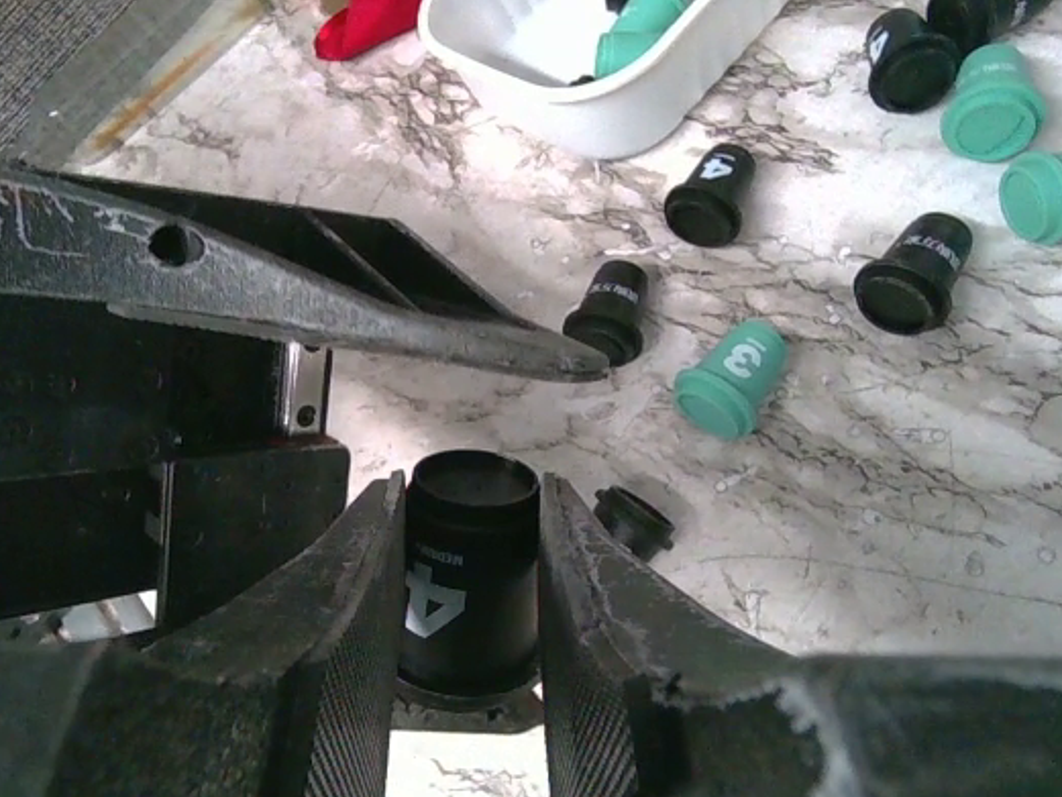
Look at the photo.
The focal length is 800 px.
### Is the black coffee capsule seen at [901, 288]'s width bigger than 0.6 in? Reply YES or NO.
YES

